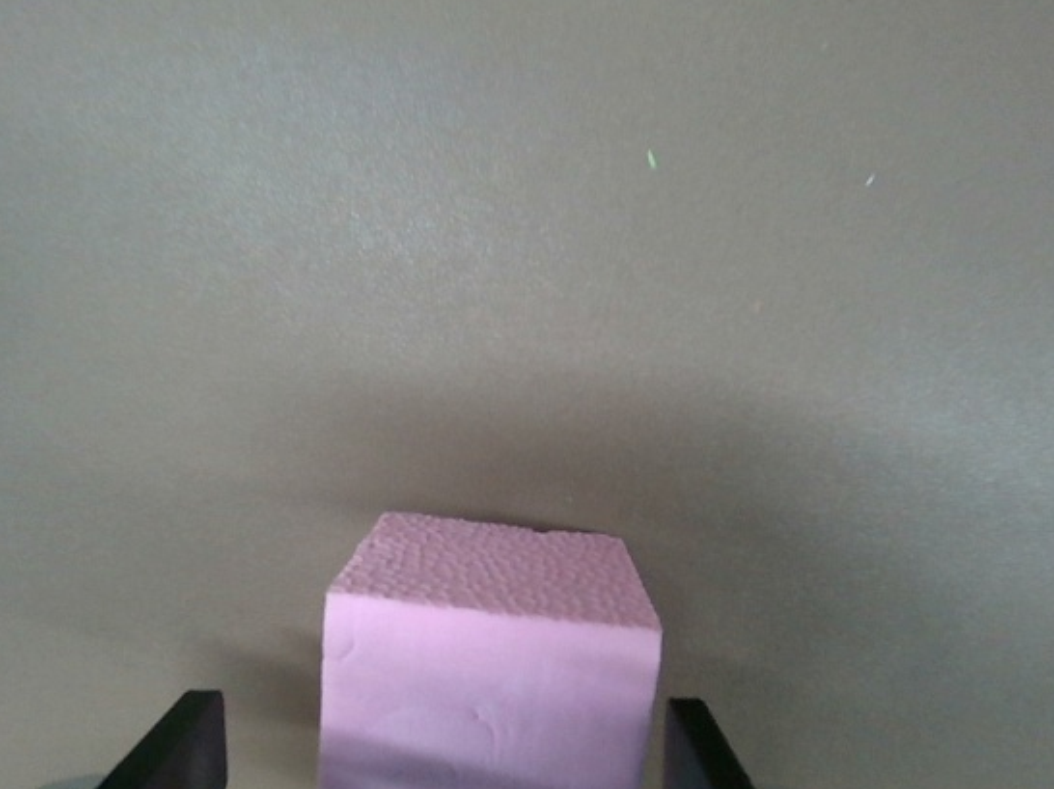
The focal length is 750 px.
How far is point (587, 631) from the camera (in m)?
0.13
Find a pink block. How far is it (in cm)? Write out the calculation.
Location: (489, 734)
Edges: (320, 707), (650, 726)
Size in the image = sqrt((650 - 320)^2 + (726 - 707)^2) = 331 px
Actual size ≈ 6.0 cm
Depth = focal length * actual size / size in the image = 750 * 6.0 / 331 = 13.6 cm
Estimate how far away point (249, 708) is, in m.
0.20
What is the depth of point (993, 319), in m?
0.18
